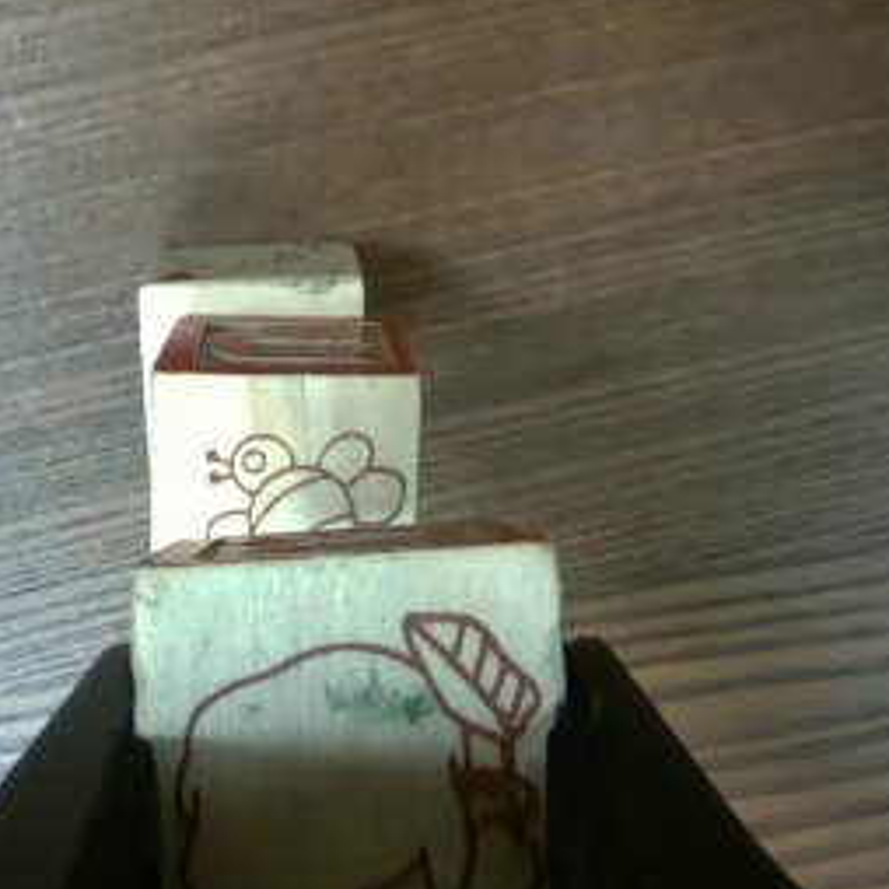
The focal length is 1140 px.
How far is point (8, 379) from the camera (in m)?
0.18
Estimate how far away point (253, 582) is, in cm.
8.1
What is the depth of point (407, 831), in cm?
8.0
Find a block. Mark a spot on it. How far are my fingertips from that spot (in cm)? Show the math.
Where the fingertips would meet: at (371, 707), depth: about 9.5 cm
Block: at (348, 652), depth: about 8.1 cm
Forward = object depth - fingertip depth = 8.1 - 9.5 = -1.4 cm
Right of the fingertips: about -0.2 cm
Down from the fingertips: about -0.9 cm
Distance = sqrt(forward^2 + right^2 + down^2) = sqrt((-1.4)^2 + (-0.2)^2 + (-0.9)^2) = 1.7 cm
